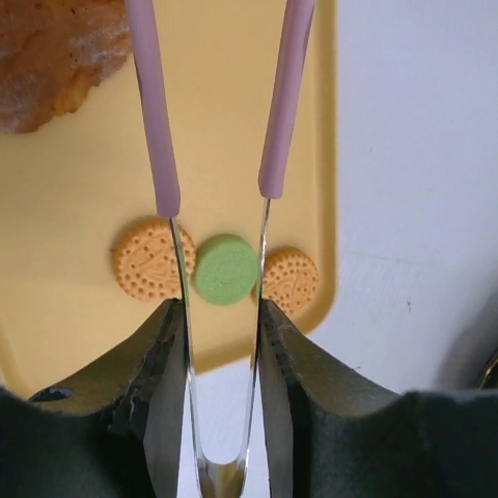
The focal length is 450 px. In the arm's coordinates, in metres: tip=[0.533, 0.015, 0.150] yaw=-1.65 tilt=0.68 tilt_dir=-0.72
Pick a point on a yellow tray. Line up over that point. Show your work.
Yellow tray: at (36, 194)
Spot straight below the gripper: (131, 217)
Error right in the image ≈ -0.048 m
Error up in the image ≈ 0.017 m
Image right, in the arm's axes = (cos(yaw), sin(yaw)) = (cos(-1.65), sin(-1.65)) = (-0.079, -0.997)
Image up, in the arm's axes = (-sin(yaw), cos(yaw)) = (0.997, -0.079)
Move = error right * image right + error up * image up = -0.048 * (-0.079, -0.997) + 0.017 * (0.997, -0.079) = (0.021, 0.047) m
New position = tip + move = (0.533, 0.015) + (0.021, 0.047) = (0.554, 0.062) m
Length of the move = sqrt(0.021^2 + 0.047^2) = 0.051 m
Lined up already (within 0.02 m)? 0.051 >= 0.02, so no
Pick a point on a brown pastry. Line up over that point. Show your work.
Brown pastry: at (12, 56)
Spot straight below the gripper: (131, 217)
Error right in the image ≈ -0.051 m
Error up in the image ≈ 0.081 m
Image right, in the arm's axes = (cos(yaw), sin(yaw)) = (cos(-1.65), sin(-1.65)) = (-0.079, -0.997)
Image up, in the arm's axes = (-sin(yaw), cos(yaw)) = (0.997, -0.079)
Move = error right * image right + error up * image up = -0.051 * (-0.079, -0.997) + 0.081 * (0.997, -0.079) = (0.085, 0.044) m
New position = tip + move = (0.533, 0.015) + (0.085, 0.044) = (0.618, 0.059) m
Length of the move = sqrt(0.085^2 + 0.044^2) = 0.096 m
Lined up already (within 0.02 m)? 0.096 >= 0.02, so no
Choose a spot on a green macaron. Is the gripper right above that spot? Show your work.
Green macaron: at (226, 270)
Spot straight below the gripper: (131, 217)
Error right in the image ≈ 0.056 m
Error up in the image ≈ -0.039 m
Image right, in the arm's axes = (cos(yaw), sin(yaw)) = (cos(-1.65), sin(-1.65)) = (-0.079, -0.997)
Image up, in the arm's axes = (-sin(yaw), cos(yaw)) = (0.997, -0.079)
Move = error right * image right + error up * image up = 0.056 * (-0.079, -0.997) + (-0.039) * (0.997, -0.079) = (-0.043, -0.053) m
New position = tip + move = (0.533, 0.015) + (-0.043, -0.053) = (0.490, -0.038) m
Length of the move = sqrt((-0.043)^2 + (-0.053)^2) = 0.068 m
Lined up (within 0.02 m)? 0.068 >= 0.02, so no
